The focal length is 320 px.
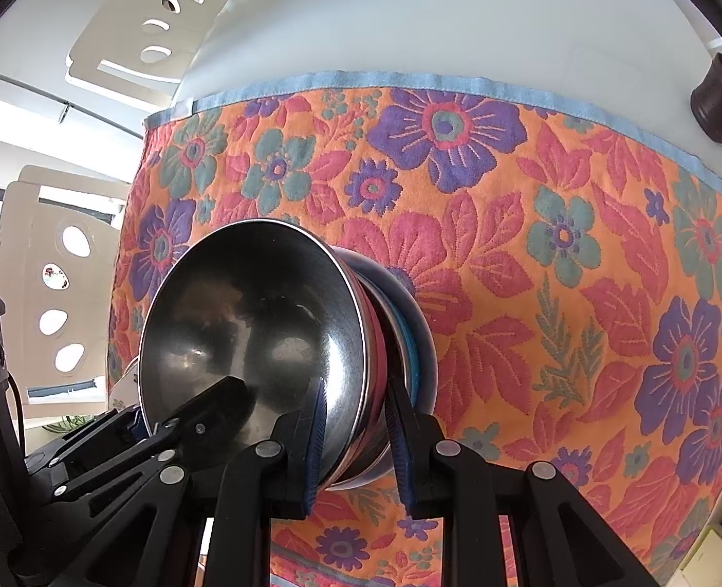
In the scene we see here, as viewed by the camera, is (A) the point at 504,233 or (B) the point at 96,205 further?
(B) the point at 96,205

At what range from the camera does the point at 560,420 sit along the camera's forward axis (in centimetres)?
17.5

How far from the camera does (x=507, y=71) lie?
0.201m

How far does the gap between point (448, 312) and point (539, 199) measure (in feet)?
0.343

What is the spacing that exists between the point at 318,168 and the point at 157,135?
0.254 m

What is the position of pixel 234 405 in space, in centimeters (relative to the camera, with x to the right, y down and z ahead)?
(-6.1, 5.4, 13.8)

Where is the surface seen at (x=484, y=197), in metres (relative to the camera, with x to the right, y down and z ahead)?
(0.085, -0.066, 0.199)

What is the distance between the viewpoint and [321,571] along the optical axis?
0.209 metres

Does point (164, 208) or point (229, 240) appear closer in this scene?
point (229, 240)

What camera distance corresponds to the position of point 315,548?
21.4 cm

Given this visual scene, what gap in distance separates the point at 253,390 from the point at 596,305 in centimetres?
22.2

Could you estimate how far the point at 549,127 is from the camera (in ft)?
0.616

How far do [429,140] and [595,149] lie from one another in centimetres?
13.5

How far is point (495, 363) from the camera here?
7.53 inches

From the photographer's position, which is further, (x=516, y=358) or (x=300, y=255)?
(x=516, y=358)

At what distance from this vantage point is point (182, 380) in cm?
13.7

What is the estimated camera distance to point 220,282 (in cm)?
14.0

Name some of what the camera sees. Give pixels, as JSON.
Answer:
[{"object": "blue bowl", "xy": [409, 349]}]
